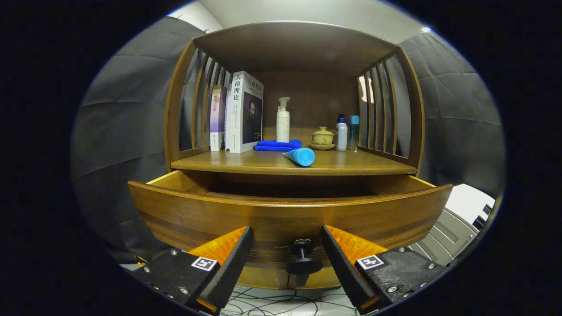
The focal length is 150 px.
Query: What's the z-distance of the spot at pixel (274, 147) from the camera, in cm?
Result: The depth is 44.6 cm.
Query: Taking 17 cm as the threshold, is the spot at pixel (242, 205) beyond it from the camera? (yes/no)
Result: No
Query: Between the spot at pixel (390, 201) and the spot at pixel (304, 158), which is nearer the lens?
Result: The spot at pixel (390, 201) is closest.
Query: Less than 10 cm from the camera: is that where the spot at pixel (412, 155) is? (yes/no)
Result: No
